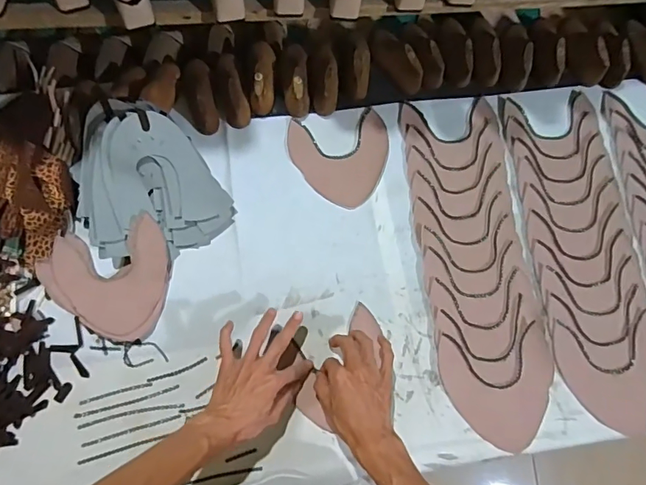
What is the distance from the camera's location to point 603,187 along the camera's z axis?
77.0 cm

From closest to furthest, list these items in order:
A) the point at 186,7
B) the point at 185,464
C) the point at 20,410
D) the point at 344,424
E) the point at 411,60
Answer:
the point at 185,464 → the point at 344,424 → the point at 20,410 → the point at 186,7 → the point at 411,60

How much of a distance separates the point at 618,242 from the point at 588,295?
0.359ft

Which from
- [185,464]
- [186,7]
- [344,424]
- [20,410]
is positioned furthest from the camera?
[186,7]

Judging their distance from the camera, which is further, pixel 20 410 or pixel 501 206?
pixel 501 206

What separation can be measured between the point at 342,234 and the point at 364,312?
0.422 ft

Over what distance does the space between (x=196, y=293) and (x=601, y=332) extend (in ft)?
2.021

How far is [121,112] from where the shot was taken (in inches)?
25.44

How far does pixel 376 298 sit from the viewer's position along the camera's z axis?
0.691 metres

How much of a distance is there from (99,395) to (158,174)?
32.7 centimetres

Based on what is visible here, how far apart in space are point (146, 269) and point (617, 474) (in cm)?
148.8

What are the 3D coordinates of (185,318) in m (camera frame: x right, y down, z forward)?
(-0.206, 0.113, 0.662)

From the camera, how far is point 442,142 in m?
0.775

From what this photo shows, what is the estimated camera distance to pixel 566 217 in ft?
2.463

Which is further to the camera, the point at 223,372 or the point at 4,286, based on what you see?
the point at 4,286

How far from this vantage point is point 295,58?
756 millimetres

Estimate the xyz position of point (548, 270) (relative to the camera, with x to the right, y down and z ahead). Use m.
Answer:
(0.351, 0.044, 0.716)

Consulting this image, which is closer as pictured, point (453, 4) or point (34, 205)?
point (34, 205)

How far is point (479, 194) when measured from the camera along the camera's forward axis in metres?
0.752

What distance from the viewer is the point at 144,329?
2.135 feet

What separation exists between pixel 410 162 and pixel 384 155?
4.5 centimetres

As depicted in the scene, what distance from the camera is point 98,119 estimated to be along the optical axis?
0.664 meters

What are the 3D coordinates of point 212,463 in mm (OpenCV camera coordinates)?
(-148, 296, 592)
